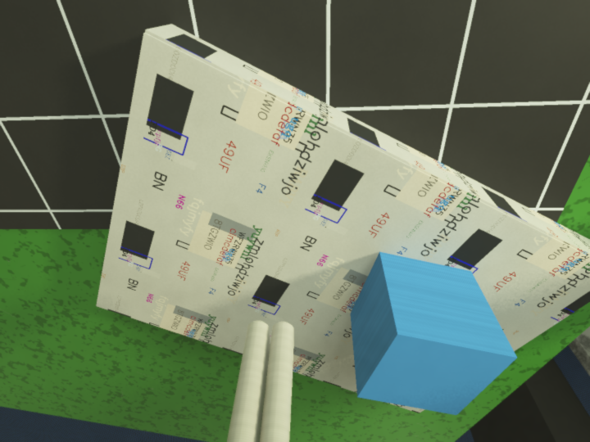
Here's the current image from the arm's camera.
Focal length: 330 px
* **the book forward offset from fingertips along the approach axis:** 4.9 cm
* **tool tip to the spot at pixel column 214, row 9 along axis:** 7.7 cm
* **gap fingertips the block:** 5.7 cm
